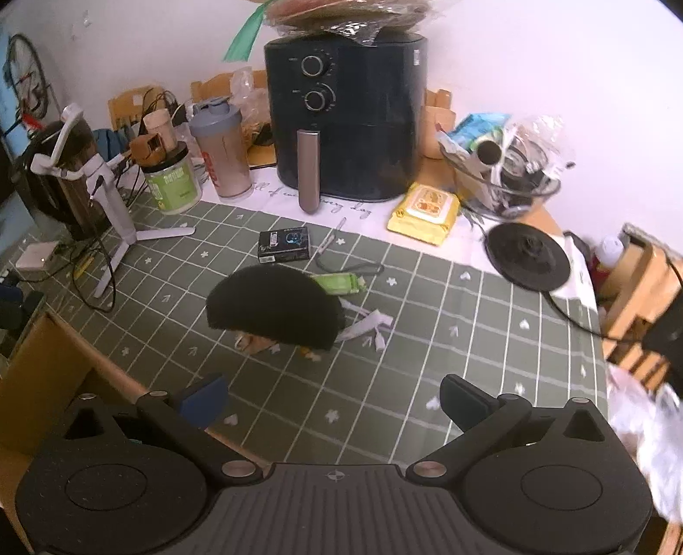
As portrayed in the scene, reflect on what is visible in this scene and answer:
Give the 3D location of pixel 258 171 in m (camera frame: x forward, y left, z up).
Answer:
(0.657, 0.174, 0.228)

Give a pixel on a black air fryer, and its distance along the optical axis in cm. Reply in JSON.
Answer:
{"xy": [346, 118], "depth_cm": 43.7}

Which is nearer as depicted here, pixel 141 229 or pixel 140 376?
pixel 140 376

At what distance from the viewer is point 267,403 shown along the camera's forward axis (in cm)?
32.6

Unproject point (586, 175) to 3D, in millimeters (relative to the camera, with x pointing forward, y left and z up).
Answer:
(602, -597, 259)

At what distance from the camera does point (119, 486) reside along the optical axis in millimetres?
41

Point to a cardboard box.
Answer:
(40,370)

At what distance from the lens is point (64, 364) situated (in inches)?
8.91

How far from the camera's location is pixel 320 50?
1.203ft

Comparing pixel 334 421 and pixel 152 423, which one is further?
pixel 334 421

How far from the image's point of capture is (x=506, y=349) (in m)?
0.358

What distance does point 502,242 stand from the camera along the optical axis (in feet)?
1.542

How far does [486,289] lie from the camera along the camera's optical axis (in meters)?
0.425

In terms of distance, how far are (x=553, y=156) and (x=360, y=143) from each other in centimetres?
33.8

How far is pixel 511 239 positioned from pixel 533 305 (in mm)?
120

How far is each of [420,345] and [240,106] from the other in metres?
0.672

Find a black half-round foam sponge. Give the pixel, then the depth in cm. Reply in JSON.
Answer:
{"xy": [275, 307], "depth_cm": 29.6}

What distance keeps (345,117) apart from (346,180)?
0.372 ft

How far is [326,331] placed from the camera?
0.994 feet

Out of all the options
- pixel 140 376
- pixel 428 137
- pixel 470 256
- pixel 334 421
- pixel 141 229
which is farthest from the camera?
pixel 428 137
